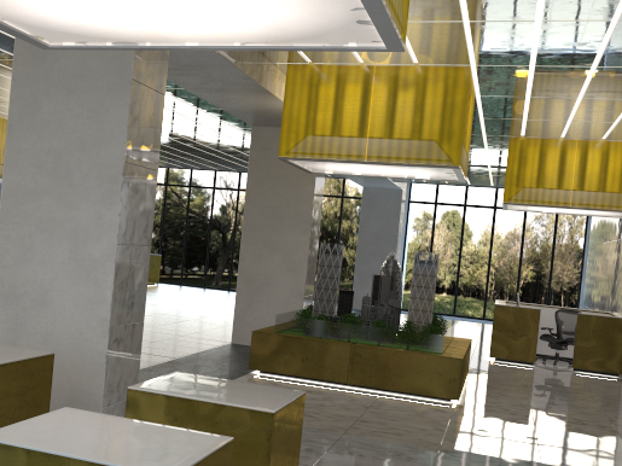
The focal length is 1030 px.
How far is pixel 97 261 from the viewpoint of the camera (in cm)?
1247

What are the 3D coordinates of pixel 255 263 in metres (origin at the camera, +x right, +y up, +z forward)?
(-1.32, -0.75, 26.22)

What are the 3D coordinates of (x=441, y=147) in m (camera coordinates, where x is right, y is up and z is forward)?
(2.12, 1.48, 19.77)

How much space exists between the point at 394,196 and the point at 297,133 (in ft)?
92.9

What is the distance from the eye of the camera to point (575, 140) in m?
30.1

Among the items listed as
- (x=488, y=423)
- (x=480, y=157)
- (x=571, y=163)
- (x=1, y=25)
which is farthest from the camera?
(x=480, y=157)

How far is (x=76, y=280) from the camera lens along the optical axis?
12.5m

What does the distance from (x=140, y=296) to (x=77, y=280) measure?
1217 millimetres

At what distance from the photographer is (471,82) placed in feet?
68.7

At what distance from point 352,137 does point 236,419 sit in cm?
1155

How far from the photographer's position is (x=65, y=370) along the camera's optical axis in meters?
12.5

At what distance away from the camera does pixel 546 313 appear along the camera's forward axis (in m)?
33.3

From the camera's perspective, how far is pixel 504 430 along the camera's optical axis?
58.3ft

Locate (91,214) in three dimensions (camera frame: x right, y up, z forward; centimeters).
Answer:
(-256, 23, 1250)

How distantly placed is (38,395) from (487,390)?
13.9 meters

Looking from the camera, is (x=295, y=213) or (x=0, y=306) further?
(x=295, y=213)

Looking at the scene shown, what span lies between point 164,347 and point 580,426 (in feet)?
27.4

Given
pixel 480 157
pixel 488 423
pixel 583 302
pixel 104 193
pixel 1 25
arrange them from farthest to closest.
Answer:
pixel 583 302, pixel 480 157, pixel 488 423, pixel 104 193, pixel 1 25

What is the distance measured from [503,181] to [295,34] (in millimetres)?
39286

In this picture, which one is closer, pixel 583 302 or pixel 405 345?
pixel 405 345

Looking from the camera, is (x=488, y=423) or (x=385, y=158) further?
(x=385, y=158)

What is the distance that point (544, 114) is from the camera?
25.5 metres

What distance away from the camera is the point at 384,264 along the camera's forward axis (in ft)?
80.1
